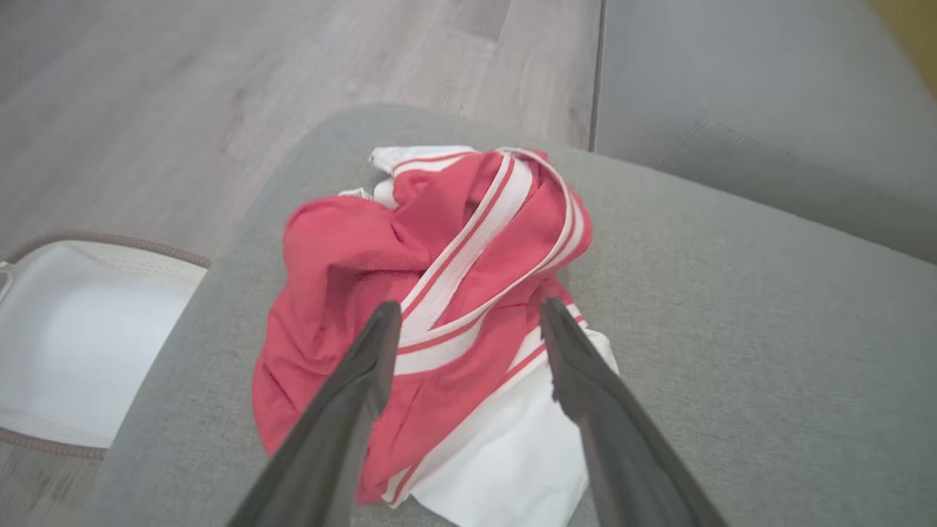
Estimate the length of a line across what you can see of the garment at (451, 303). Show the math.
Actual span ≈ 19.2 cm
Endpoints: (409, 499), (484, 152)
Apparent span = √((484 − 409)² + (499 − 152)²) = 355 px
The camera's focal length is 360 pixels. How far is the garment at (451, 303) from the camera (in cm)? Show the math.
Distance = focal length × actual span ÷ apparent span = 360 × 19.2 ÷ 355 = 19.5 cm
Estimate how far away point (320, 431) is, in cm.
6.4
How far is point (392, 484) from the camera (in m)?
0.177
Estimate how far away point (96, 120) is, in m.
0.669
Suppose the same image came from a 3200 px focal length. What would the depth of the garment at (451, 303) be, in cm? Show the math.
Distance = focal length × actual span ÷ apparent span = 3200 × 19.2 ÷ 355 = 173.1 cm
